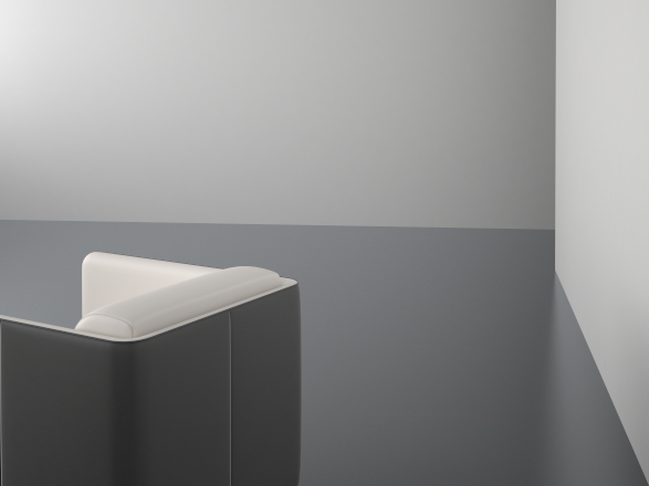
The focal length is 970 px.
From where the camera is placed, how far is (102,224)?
25.6ft

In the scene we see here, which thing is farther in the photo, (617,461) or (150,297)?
(617,461)

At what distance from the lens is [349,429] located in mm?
3636

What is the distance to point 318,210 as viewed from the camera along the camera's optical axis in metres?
7.68

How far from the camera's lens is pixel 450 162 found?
7468 mm

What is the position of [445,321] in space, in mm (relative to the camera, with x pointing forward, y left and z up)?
(4980, -603, -387)

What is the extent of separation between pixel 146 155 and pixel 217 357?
5.36 metres

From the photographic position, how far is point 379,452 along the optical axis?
3.43 metres

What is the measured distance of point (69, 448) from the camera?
2.51 metres

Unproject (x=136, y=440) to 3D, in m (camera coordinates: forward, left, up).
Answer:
(2.43, 0.44, -0.46)

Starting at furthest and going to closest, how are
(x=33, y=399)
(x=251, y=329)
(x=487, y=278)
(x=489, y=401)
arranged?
(x=487, y=278) > (x=489, y=401) > (x=251, y=329) > (x=33, y=399)

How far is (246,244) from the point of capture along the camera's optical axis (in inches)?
274

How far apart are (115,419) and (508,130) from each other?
5435 millimetres

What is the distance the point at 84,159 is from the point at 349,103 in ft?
7.17

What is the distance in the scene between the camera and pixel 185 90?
765 cm

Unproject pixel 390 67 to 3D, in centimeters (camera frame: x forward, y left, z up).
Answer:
(739, -51, 134)

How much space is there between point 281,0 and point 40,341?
5333mm

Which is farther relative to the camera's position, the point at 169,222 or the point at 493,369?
the point at 169,222

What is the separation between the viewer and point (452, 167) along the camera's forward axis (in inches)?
294

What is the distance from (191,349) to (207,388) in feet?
0.42

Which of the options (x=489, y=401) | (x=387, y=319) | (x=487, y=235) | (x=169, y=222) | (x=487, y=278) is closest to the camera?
(x=489, y=401)

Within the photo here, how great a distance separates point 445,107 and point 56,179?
124 inches

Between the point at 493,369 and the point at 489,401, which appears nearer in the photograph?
the point at 489,401
